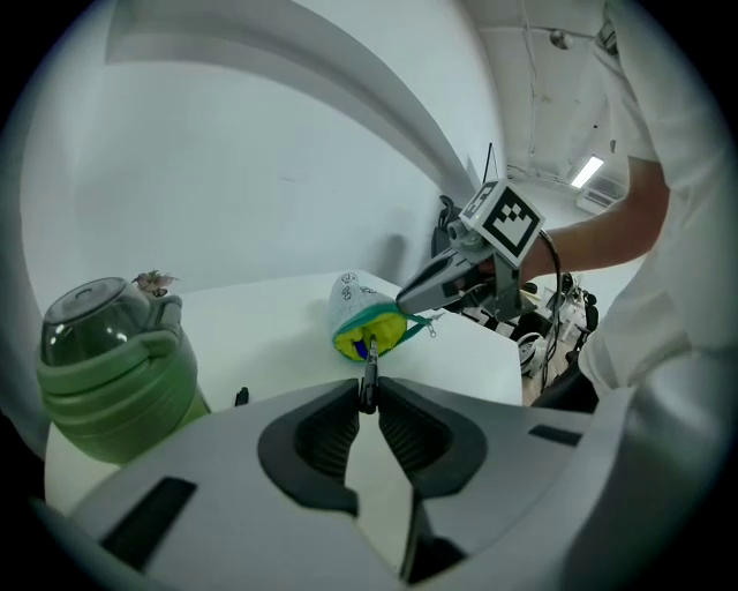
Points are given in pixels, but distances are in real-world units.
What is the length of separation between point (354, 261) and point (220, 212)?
0.54 m

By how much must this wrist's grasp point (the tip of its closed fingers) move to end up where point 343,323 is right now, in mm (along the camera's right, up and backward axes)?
(-42, 13, -116)

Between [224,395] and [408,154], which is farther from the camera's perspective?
[408,154]

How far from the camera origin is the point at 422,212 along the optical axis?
1.02 metres

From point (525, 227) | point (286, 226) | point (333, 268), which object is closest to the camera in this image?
point (525, 227)

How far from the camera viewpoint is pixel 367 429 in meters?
0.16

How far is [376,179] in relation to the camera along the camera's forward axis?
26.12 inches

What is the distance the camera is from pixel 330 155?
48.3cm

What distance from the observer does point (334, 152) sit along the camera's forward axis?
489mm

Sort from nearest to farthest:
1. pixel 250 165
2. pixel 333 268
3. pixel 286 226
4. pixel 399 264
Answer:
pixel 250 165
pixel 286 226
pixel 333 268
pixel 399 264

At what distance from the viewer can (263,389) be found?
6.65 inches

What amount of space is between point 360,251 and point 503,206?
67.1cm

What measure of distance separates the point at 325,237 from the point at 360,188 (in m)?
0.24

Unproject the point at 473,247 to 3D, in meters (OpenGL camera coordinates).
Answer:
(0.114, 0.050, -0.170)

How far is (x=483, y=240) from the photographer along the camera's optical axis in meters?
0.16

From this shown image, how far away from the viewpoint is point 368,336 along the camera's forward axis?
0.765ft

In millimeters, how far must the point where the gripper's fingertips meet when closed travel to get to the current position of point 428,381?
167

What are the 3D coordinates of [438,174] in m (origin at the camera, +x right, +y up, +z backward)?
(0.469, 0.795, -0.988)

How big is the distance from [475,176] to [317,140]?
1.31 m

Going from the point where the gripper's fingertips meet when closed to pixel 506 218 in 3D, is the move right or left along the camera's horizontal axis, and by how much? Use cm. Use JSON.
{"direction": "right", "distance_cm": 12.2}

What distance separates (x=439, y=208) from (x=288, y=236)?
1.11m

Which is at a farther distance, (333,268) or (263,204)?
(333,268)

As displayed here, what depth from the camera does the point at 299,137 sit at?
389 mm

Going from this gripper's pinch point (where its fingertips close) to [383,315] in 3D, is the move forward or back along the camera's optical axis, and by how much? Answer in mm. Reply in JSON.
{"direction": "forward", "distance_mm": 110}

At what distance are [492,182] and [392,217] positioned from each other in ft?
2.45

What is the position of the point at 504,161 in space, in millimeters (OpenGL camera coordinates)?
(2383, 2328, -2142)

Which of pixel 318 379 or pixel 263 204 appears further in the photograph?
pixel 263 204
